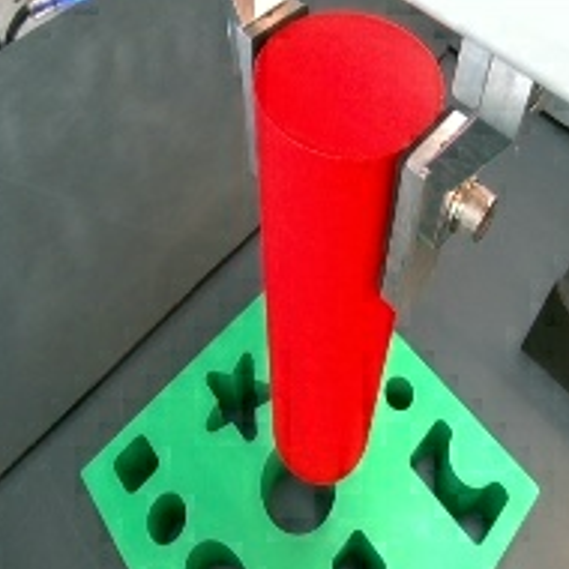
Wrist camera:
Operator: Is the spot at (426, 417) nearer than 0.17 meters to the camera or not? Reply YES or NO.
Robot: NO
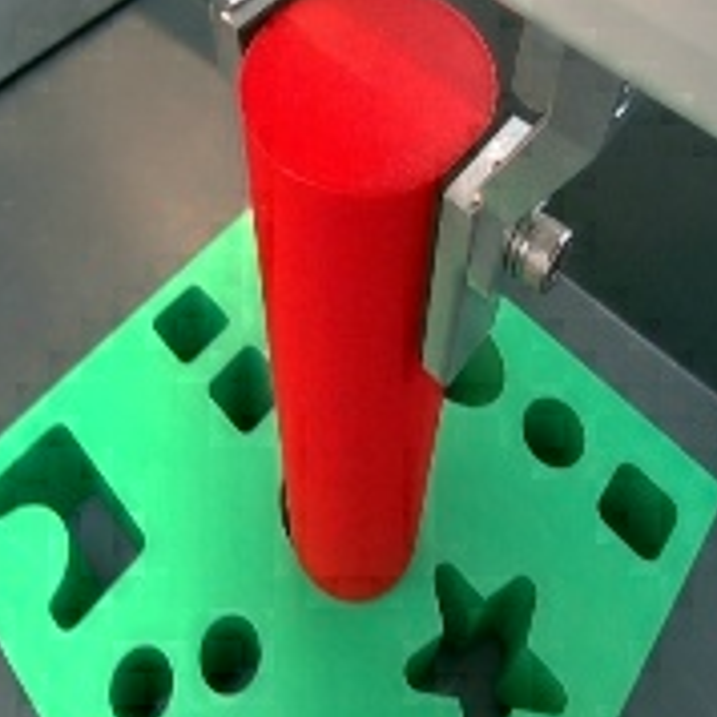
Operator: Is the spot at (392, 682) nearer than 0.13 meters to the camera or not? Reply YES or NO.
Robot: NO
